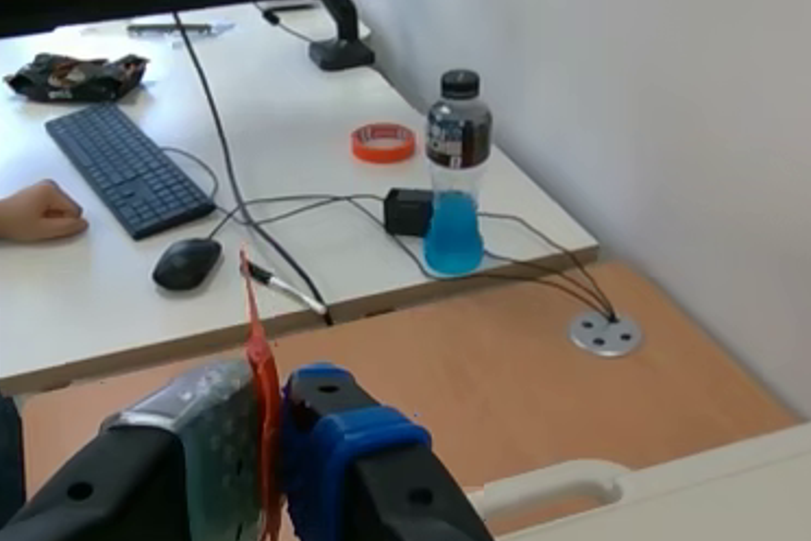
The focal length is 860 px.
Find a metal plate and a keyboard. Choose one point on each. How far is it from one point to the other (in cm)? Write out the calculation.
Metal plate: pixel (594, 332), depth ≈ 89.8 cm
Keyboard: pixel (153, 197), depth ≈ 110.2 cm
Gap across the image ≈ 54.4 cm
Depth gap = 110.2 - 89.8 = 20.4 cm
Total distance = √(gap across the image² + depth gap²) = √(54.4² + 20.4²) = 58.1 cm
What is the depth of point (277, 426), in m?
0.125
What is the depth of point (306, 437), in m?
0.115
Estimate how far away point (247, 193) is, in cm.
113.0
